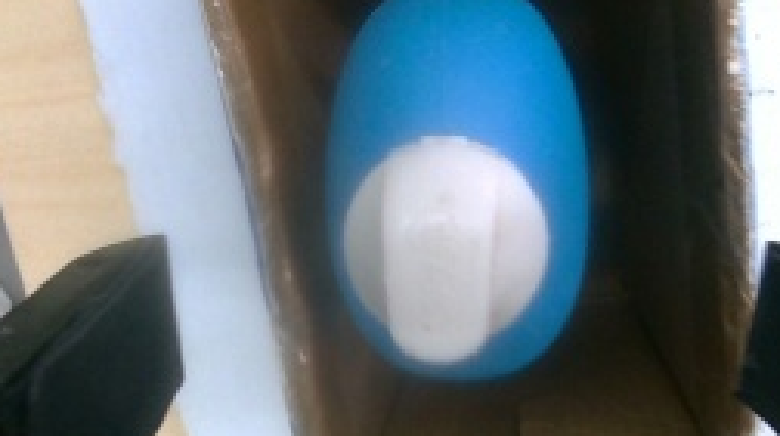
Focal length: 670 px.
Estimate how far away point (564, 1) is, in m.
0.267
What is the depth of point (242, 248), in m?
0.324
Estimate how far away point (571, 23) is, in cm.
26.7
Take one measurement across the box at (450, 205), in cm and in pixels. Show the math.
Physical size ≈ 9.6 cm
Edge pixels: (256, 216), (744, 190)
Apparent size = √((744 - 256)² + (216 - 190)²) = 489 px
